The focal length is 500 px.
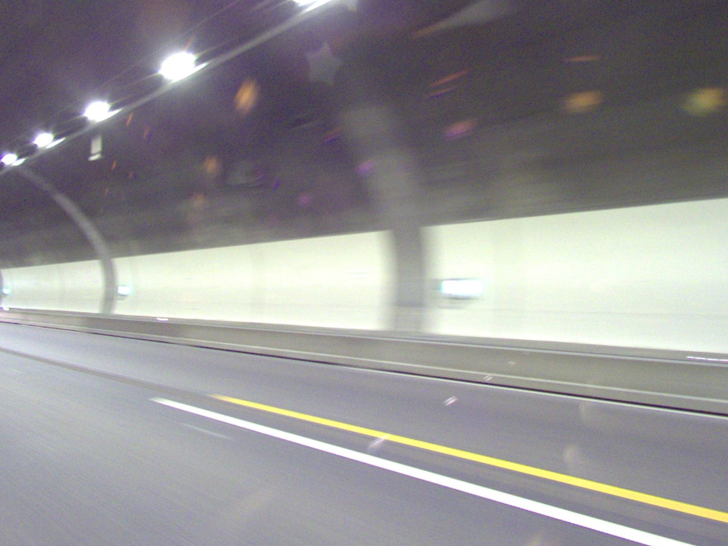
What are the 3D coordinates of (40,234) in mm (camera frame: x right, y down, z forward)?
(-19768, -2317, 29596)

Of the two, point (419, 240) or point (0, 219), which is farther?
point (0, 219)

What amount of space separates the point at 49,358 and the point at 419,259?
9691 millimetres

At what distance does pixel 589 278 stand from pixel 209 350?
8.96 metres

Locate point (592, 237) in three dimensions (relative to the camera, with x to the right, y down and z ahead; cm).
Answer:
(516, -79, 1158)

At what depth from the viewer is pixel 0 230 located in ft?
107

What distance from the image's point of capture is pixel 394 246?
48.9 ft

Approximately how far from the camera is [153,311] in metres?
23.7

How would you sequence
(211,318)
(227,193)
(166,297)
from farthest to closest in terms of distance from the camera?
(166,297) > (211,318) > (227,193)

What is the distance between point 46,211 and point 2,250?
41.4ft

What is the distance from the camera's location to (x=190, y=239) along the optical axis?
21.0m

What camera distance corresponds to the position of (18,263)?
35.0 m

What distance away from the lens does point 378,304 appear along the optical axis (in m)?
15.4

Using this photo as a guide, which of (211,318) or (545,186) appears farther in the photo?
(211,318)

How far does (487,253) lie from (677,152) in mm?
4614

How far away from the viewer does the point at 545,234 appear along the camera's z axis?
40.0 feet

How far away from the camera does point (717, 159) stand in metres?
9.77

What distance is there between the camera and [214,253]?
802 inches

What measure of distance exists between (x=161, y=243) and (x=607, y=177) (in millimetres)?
18530

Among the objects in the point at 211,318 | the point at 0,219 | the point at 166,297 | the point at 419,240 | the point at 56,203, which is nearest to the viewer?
the point at 419,240

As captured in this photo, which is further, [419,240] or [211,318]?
[211,318]

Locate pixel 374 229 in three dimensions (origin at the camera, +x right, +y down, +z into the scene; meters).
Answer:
(0.30, -1.28, 15.16)

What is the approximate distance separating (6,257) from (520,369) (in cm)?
4065
